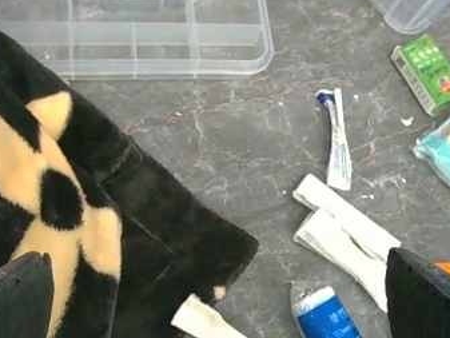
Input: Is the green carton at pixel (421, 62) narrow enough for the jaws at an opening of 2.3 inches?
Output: yes
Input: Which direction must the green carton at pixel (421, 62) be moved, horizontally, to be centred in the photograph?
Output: left
